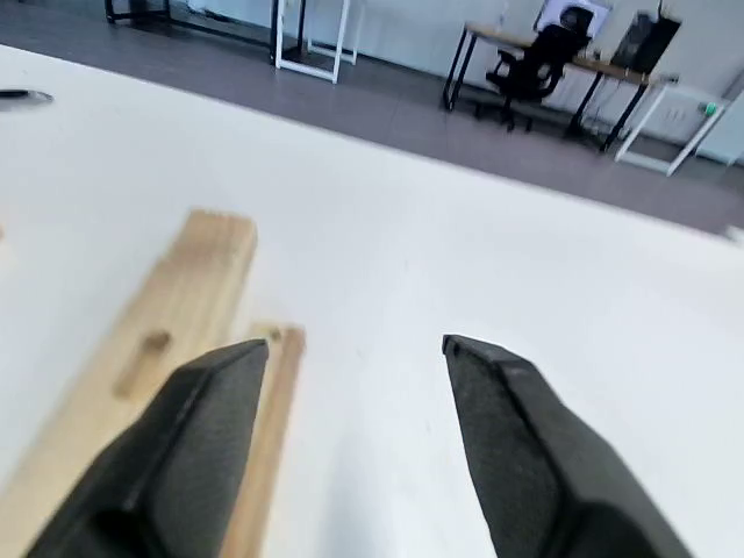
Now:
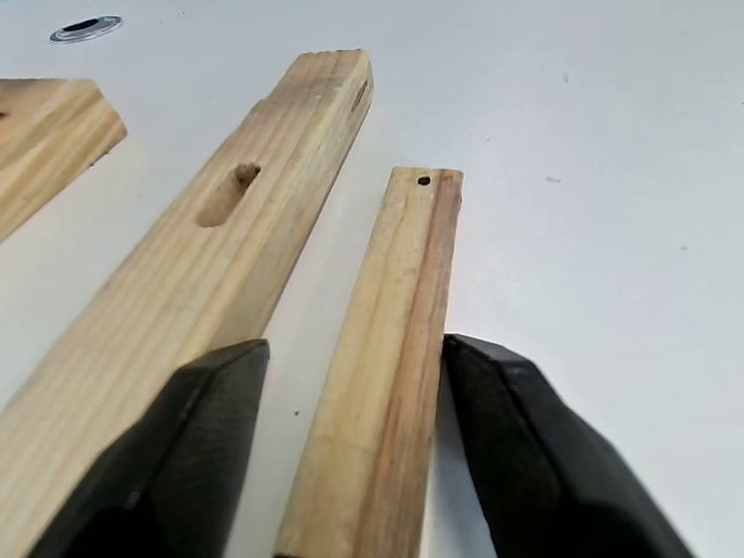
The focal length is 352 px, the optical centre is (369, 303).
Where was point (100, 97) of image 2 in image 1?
[2, 230]
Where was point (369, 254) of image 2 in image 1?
hidden
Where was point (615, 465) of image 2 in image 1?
on the gripper
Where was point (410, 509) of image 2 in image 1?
out of view
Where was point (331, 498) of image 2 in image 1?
out of view
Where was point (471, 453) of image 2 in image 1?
on the gripper
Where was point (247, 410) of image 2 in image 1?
on the gripper
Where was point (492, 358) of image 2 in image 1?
on the gripper
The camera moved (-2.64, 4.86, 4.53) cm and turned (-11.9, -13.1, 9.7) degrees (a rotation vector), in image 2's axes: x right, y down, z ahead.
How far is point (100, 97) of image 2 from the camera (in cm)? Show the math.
Match in image 1: (2, 230)
Lens distortion: small
With the camera's turn undone = (2, 230) rotated by (11.9, 13.1, -9.7) degrees = (117, 220)
Parallax in y = 220 - 97 = 123 px
Pixels from centre = 220 - 303 = -83 px
Depth = (focal length * move down - pixels from centre * move ahead) / parallax = (352 * 4.86 - (-83) * 4.53) / 123 = (1710.72 - (-375.99)) / 123 = 2086.71 / 123 = 17.0 cm
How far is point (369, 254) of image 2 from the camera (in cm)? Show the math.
Match in image 1: hidden, so can't triangulate
Depth by eye ≈ 10.8 cm
